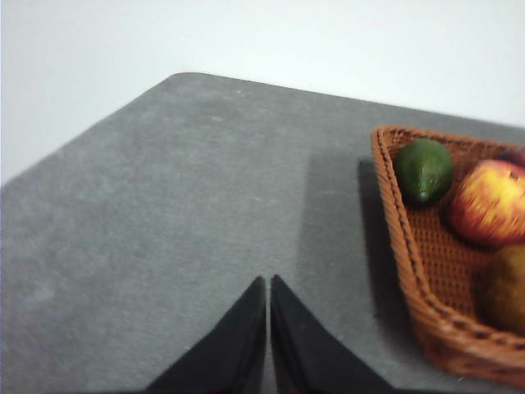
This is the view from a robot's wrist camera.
Q: Straight-line distance, gripper fingertips to the wicker basket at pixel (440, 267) (cm)? A rough figure will do.
A: I'd put it at 23 cm.
